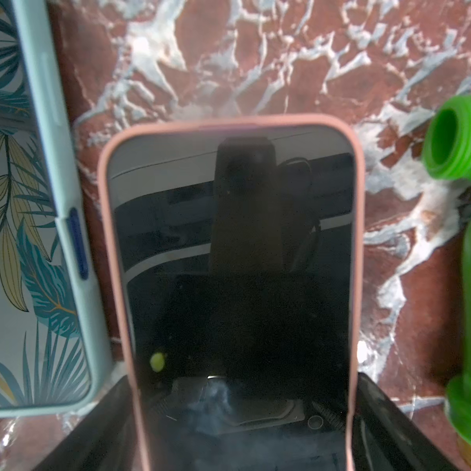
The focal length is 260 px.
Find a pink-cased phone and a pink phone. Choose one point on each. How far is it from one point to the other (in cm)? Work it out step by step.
Pink-cased phone: pixel (249, 123), depth ≈ 7.5 cm
Pink phone: pixel (194, 224), depth ≈ 7.9 cm
Difference in the image plane ≈ 3.1 cm
Depth difference = 7.9 - 7.5 = 0.4 cm
Straight-line distance = √(difference in the image plane² + depth difference²) = √(3.1² + 0.4²) = 3.1 cm
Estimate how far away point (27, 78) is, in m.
0.069
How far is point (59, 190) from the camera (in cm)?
7.5
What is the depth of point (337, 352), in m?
0.085
